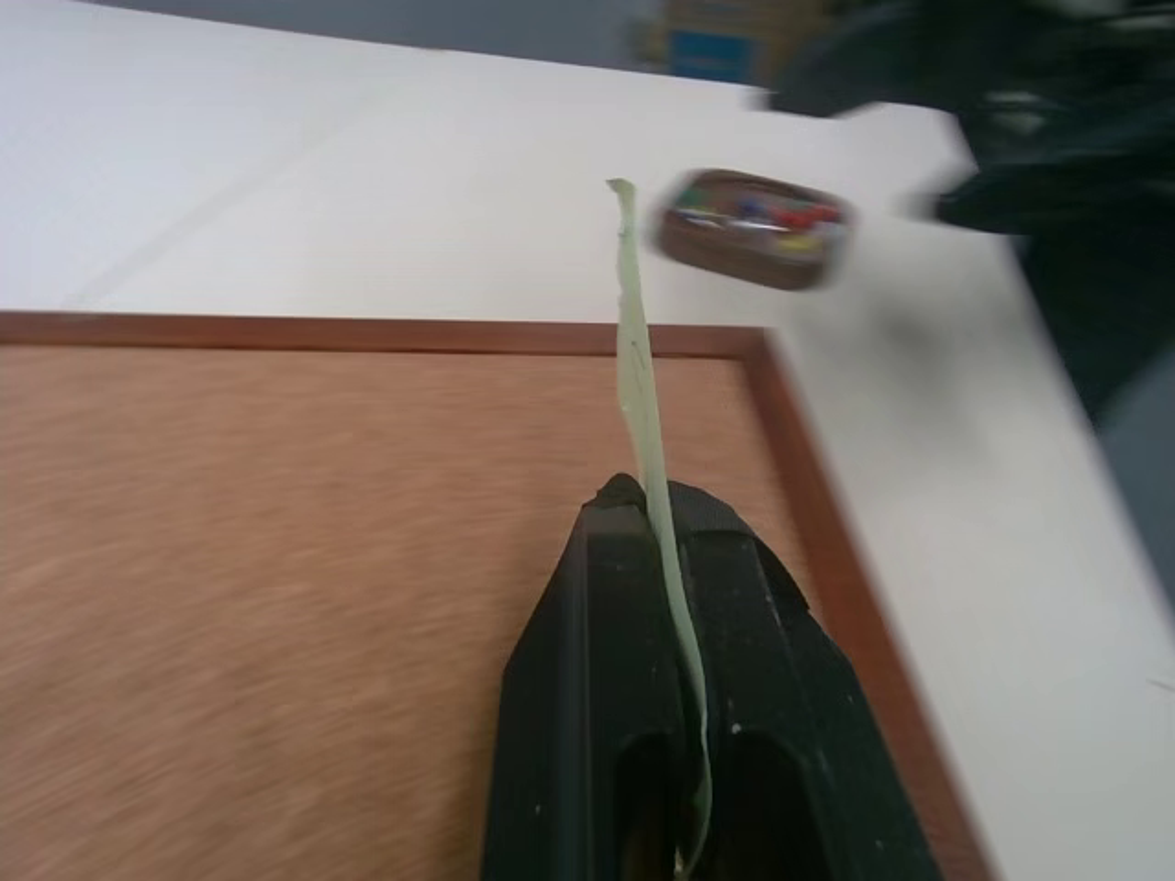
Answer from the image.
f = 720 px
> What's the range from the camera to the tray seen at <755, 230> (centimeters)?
In this image, the depth of the tray seen at <755, 230> is roughly 34 centimeters.
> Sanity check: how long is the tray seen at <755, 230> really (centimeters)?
The longest visible dimension of the tray seen at <755, 230> is 9 centimeters.
